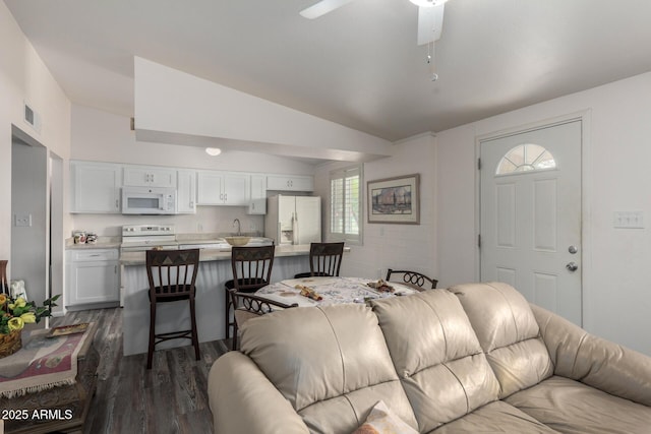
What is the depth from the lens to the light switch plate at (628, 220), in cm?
242.0
